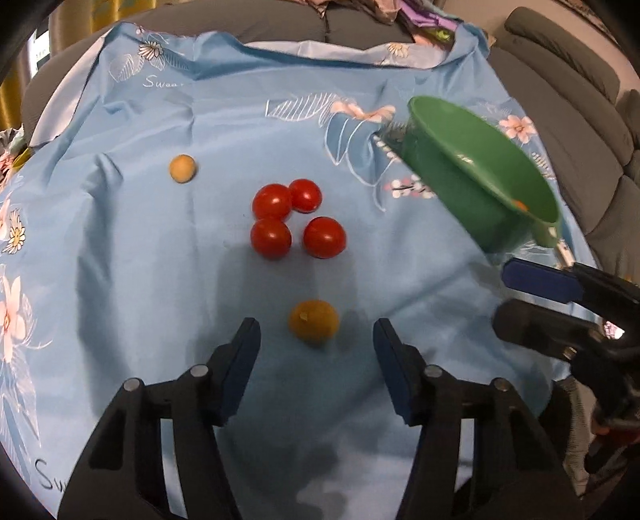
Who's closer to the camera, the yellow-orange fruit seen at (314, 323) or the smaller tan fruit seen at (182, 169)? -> The yellow-orange fruit
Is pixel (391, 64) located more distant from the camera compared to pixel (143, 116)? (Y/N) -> Y
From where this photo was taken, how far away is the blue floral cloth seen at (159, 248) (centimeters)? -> 15.6 centimetres
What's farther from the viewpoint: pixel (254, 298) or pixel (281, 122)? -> Pixel (281, 122)
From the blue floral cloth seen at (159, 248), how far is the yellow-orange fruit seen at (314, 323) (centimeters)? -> 12.9 centimetres
